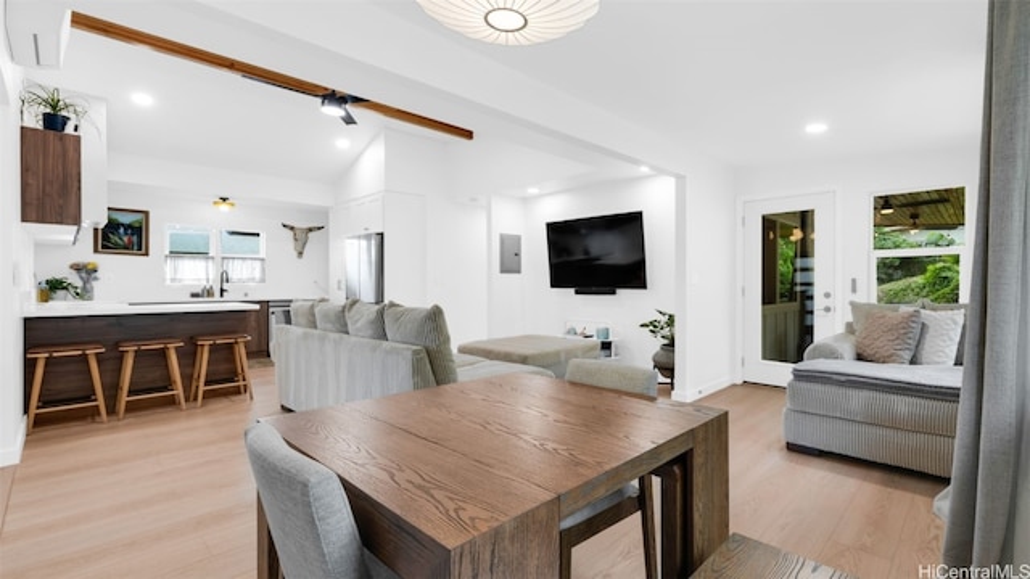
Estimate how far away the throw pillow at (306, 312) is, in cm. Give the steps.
Edges: (307, 299), (307, 328)
True size ≈ 24.7 cm
Size in pixels = 328 − 299 = 29 px
Focal length ≈ 480 px
Depth = focal length × true size / size in pixels = 480 × 24.7 / 29 = 408.8 cm
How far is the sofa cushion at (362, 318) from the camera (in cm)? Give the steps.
Edges: (345, 320), (383, 320)
True size ≈ 26.3 cm
Size in pixels = 383 − 345 = 38 px
Depth = focal length × true size / size in pixels = 480 × 26.3 / 38 = 332.2 cm
